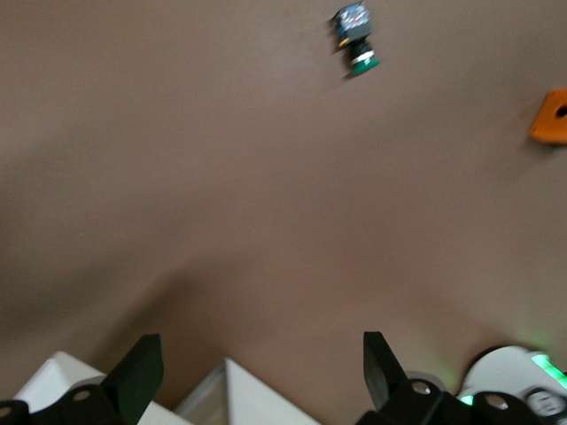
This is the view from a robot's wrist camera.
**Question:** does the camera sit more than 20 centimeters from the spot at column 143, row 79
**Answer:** Yes

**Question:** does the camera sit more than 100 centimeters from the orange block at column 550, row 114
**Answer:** No

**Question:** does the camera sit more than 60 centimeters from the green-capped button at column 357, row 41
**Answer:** No

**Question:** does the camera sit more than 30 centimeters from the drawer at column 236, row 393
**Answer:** Yes

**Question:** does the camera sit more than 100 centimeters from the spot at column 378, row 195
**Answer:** No

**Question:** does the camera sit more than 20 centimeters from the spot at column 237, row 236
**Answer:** Yes

